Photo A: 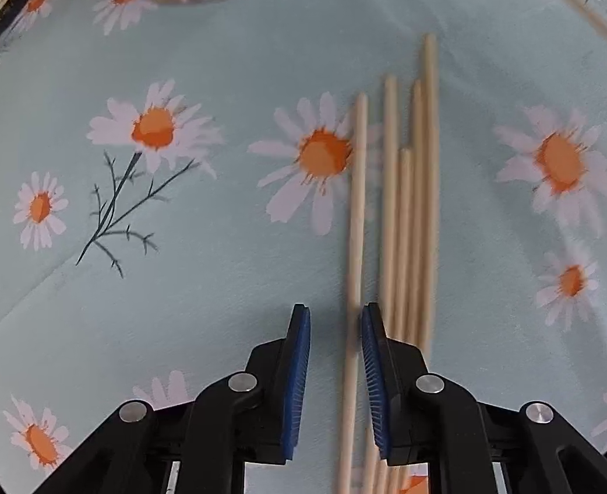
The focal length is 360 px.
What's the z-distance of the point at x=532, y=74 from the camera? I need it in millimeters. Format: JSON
{"result_mm": 127}
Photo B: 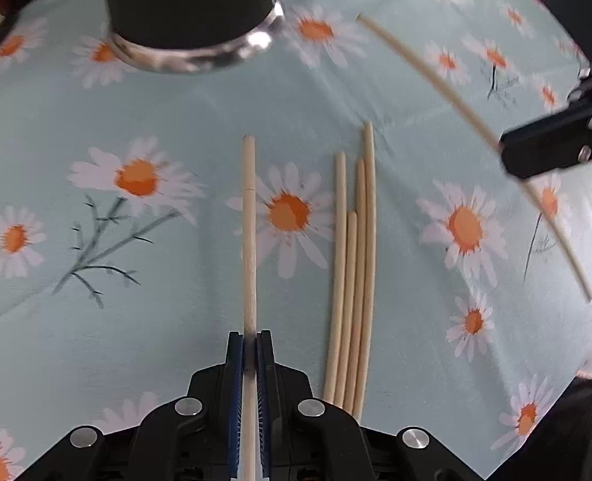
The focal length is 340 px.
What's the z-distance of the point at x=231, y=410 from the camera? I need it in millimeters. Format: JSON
{"result_mm": 76}
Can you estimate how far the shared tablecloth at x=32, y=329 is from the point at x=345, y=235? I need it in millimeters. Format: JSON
{"result_mm": 160}
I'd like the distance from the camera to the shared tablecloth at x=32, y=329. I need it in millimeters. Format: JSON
{"result_mm": 121}
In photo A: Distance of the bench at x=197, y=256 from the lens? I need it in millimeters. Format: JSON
{"result_mm": 137}
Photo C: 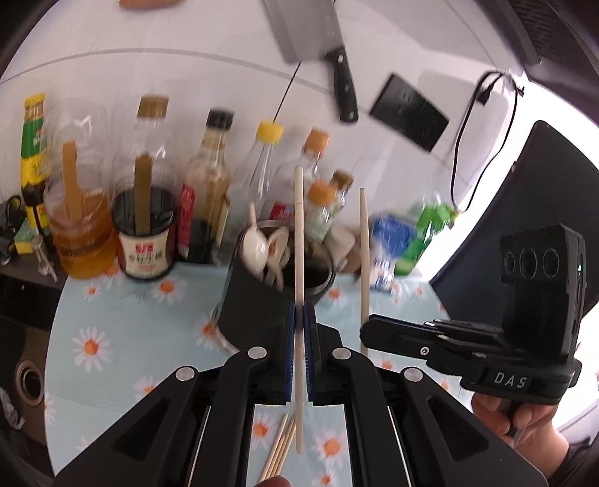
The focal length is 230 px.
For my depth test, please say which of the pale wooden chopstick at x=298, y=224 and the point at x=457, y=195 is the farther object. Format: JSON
{"result": "point at x=457, y=195"}
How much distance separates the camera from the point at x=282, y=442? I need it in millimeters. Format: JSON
{"result_mm": 216}
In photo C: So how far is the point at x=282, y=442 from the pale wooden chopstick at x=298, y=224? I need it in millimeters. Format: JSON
{"result_mm": 272}
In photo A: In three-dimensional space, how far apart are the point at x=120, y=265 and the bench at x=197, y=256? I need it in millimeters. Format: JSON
{"result_mm": 37}
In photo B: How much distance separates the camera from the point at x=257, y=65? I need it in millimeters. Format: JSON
{"result_mm": 177}
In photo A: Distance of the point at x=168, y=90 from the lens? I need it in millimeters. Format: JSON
{"result_mm": 141}
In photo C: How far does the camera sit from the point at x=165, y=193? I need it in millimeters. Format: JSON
{"result_mm": 268}
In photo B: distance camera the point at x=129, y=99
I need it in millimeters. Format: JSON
{"result_mm": 158}
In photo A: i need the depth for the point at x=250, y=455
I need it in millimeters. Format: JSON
{"result_mm": 69}
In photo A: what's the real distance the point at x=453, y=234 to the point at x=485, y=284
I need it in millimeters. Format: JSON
{"result_mm": 24}
